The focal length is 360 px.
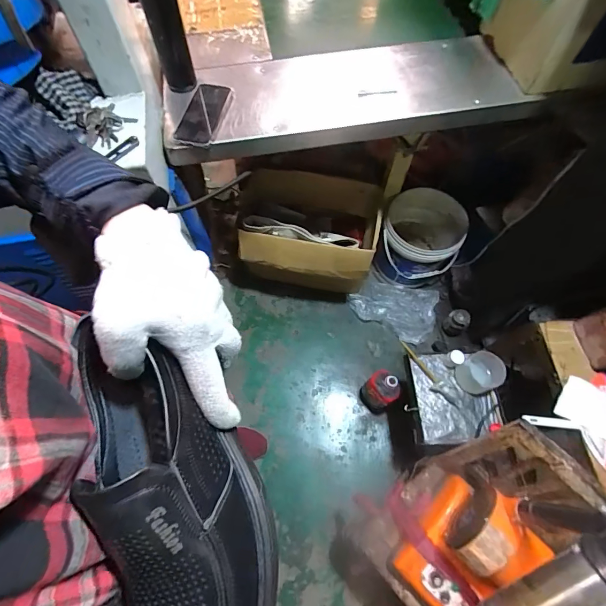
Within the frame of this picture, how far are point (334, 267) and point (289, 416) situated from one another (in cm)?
51.9

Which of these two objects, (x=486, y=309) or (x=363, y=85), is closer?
(x=363, y=85)

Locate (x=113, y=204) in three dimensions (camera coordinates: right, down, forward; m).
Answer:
(-0.125, -0.066, 0.232)

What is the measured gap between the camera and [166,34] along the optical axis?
0.690m

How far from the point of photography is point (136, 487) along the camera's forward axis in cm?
21.8

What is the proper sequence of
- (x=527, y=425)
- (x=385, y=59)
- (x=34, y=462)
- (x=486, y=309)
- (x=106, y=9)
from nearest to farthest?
1. (x=34, y=462)
2. (x=106, y=9)
3. (x=527, y=425)
4. (x=385, y=59)
5. (x=486, y=309)

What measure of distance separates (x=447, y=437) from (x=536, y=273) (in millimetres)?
531

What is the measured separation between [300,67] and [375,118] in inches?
8.59

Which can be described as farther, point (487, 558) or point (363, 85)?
point (363, 85)

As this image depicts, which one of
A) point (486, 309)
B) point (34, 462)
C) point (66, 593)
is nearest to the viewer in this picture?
point (34, 462)

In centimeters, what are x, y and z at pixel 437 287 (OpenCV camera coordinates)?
(52.8, -6.5, 146.4)

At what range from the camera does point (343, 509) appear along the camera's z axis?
3.515 ft

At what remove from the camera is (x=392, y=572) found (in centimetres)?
79.6

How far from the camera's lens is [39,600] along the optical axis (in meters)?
0.200

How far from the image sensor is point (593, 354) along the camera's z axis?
2.598 feet

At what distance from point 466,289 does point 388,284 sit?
0.288 metres

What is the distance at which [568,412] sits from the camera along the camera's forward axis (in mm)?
764

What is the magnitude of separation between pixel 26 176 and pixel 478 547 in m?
0.797

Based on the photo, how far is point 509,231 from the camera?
1.041 m

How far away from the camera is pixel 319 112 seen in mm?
729

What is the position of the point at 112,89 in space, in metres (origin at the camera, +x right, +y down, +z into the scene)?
(-0.346, -0.388, 0.632)

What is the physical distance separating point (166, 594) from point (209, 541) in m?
0.045

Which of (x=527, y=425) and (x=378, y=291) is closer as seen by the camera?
(x=527, y=425)
